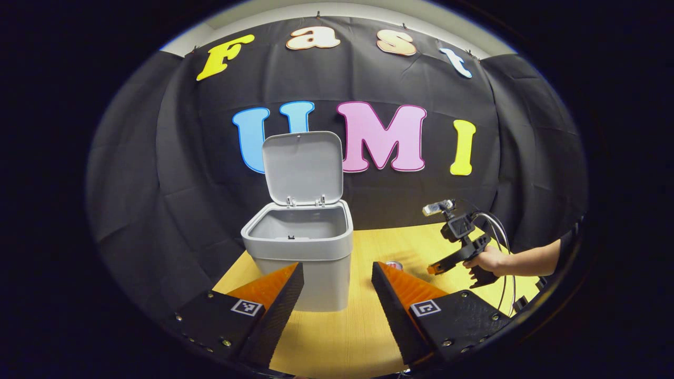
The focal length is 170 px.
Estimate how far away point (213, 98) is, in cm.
47.8
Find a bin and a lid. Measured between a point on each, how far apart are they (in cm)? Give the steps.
Bin: pixel (298, 252), depth ≈ 25.0 cm
Lid: pixel (303, 166), depth ≈ 40.0 cm
Offset in the image plane ≈ 18.7 cm
Depth offset = 40.0 - 25.0 = 15.0 cm
Distance = √(offset in the image plane² + depth offset²) = √(18.7² + 15.0²) = 24.0 cm
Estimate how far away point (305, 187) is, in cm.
42.2
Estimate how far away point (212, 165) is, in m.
0.61
